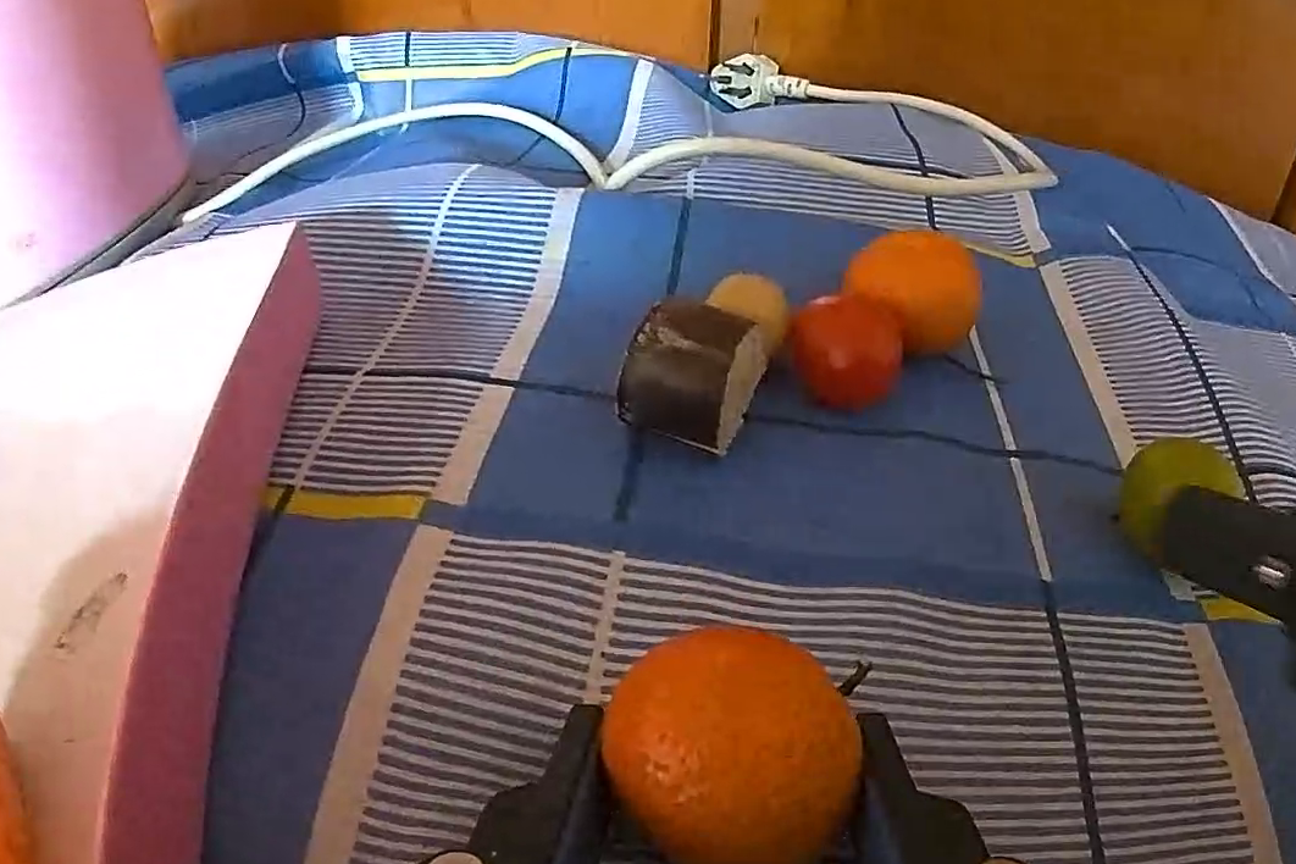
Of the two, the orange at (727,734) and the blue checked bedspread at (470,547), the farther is the blue checked bedspread.
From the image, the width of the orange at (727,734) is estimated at 3cm.
